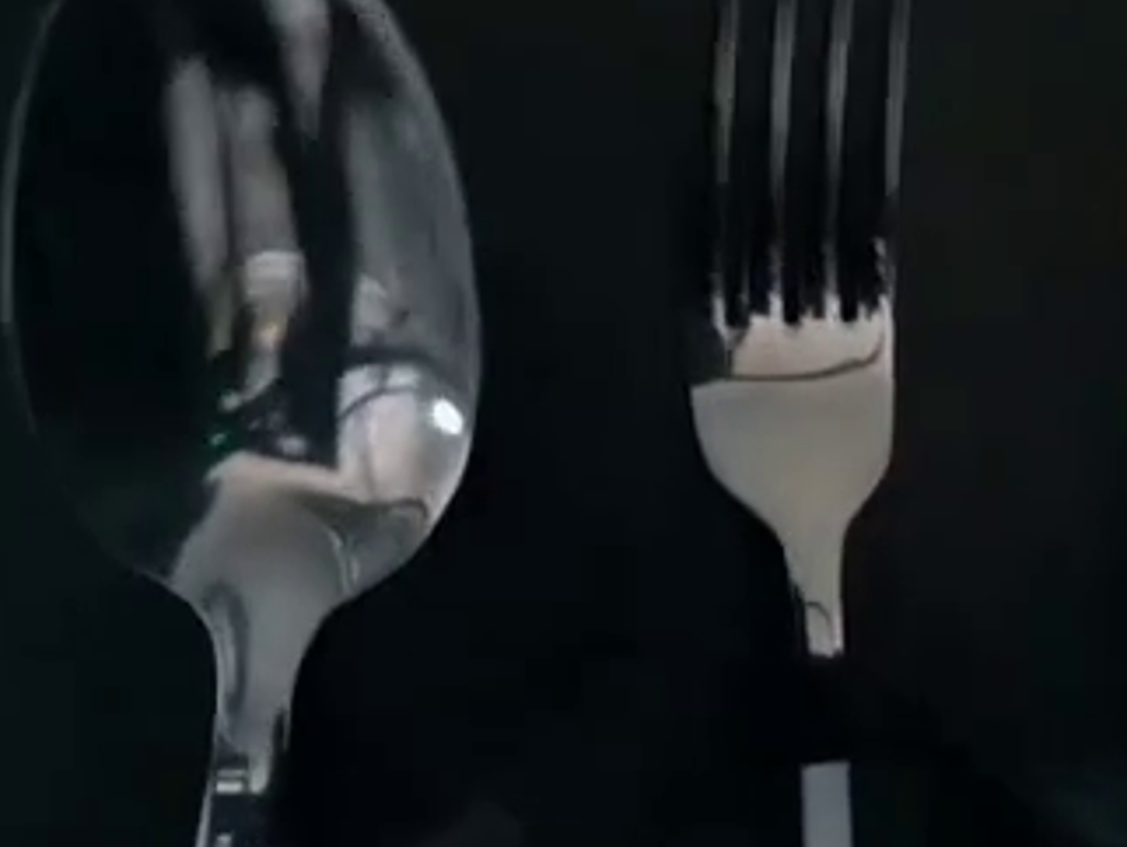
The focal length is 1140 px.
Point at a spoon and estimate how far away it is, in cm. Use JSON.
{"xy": [239, 271], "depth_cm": 9.5}
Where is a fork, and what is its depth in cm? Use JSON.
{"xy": [789, 316], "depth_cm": 10.2}
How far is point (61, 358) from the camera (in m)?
0.096
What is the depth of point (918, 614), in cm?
11.2
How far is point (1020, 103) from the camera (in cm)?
10.8
